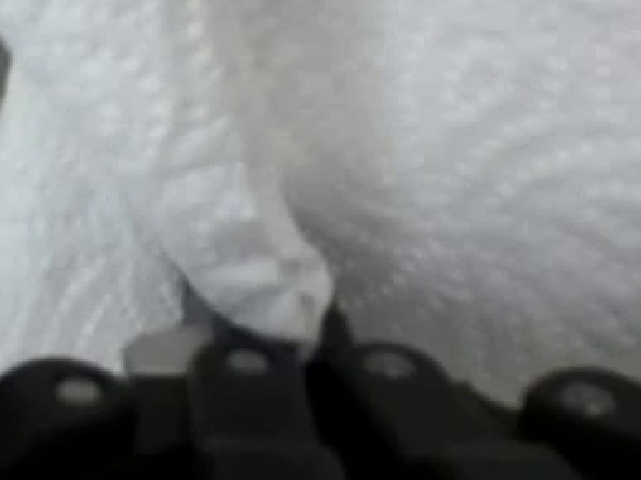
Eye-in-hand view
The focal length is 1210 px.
Q: Distance from the spot at pixel (307, 398) to the spot at pixel (86, 191)? (Unit: inches) Digits only.
A: 2
Q: What's the z-distance of the spot at pixel (86, 191) from the camera? (Unit: inches) Digits only.
A: 6
Q: Tell me the distance from the viewpoint to the spot at pixel (239, 412). (Unit: inches) Digits only.
A: 5
